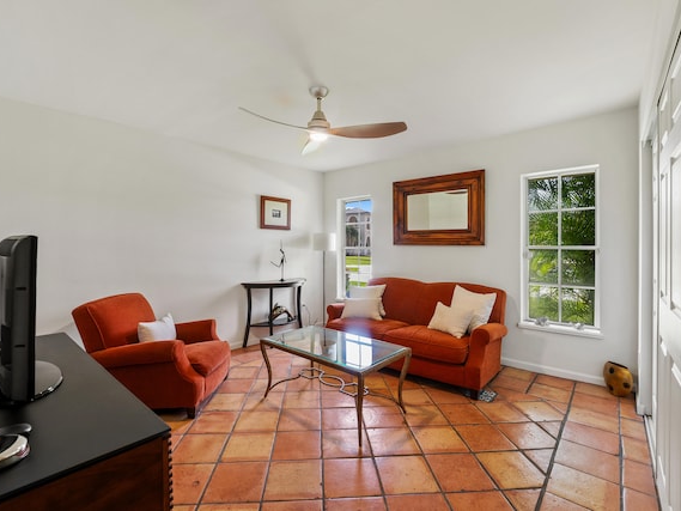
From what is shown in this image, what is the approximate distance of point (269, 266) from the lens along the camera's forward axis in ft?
15.0

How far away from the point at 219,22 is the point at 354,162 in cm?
300

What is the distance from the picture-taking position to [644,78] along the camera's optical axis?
7.89 feet

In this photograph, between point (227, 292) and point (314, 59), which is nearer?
point (314, 59)

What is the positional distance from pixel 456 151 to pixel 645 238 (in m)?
1.95

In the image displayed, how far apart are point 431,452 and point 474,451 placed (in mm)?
271

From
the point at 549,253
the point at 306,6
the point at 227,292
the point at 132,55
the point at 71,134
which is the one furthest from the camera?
the point at 227,292

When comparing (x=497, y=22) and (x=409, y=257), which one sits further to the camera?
(x=409, y=257)

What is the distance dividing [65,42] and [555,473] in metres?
3.74

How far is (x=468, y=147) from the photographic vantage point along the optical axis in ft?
12.7

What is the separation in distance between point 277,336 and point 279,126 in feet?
6.45

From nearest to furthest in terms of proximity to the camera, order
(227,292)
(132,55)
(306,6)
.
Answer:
(306,6)
(132,55)
(227,292)

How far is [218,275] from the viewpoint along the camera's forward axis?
4.02 metres

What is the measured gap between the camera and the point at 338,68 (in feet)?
7.34

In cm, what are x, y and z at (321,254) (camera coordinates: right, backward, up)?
(-30, -527, 2)

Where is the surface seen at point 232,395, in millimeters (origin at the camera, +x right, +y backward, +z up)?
(-927, -2891, -1200)

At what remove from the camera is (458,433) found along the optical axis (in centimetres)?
235

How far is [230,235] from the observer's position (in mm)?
4130

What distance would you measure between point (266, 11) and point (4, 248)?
5.08 feet

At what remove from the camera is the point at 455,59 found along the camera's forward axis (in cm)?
218

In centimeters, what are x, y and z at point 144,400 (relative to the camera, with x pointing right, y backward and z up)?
(-146, -248, -108)

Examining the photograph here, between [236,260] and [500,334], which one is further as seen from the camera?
[236,260]

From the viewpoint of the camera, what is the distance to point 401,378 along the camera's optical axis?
2.57m
